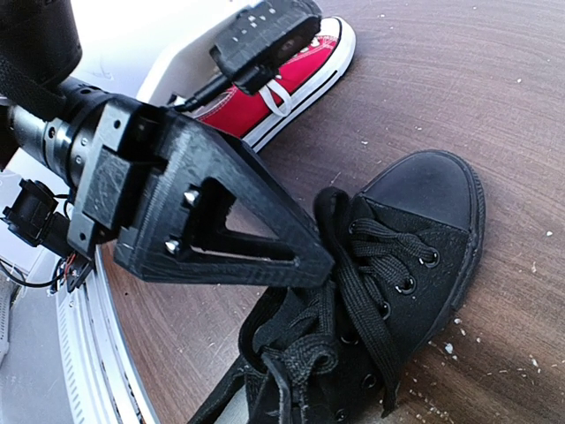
Give the depth of pixel (340, 24) relative to the camera.
1) 0.307 meters 2) 0.527 meters 3) 0.179 meters
1
what is distance between pixel (213, 155) and pixel (39, 152)
1) 0.164 meters 2) 0.110 meters 3) 0.245 meters 4) 0.365 meters
2
Can you measure pixel (96, 132) to pixel (103, 363)?
1) 0.158 meters 2) 0.480 meters 3) 0.091 meters 4) 0.276 meters
4
Relative to the camera, is pixel (96, 132) nearer than pixel (103, 363)?
1) No 2) Yes
2
How far does pixel (178, 376) sit from pixel (39, 230)?
1) 0.329 meters 2) 0.468 meters
1
farther from camera: pixel (39, 230) or pixel (178, 376)?
1) pixel (178, 376) 2) pixel (39, 230)
2
Distance of pixel (213, 155) from the lens?
1) 0.015 meters 2) 0.055 meters 3) 0.029 meters 4) 0.104 meters
4
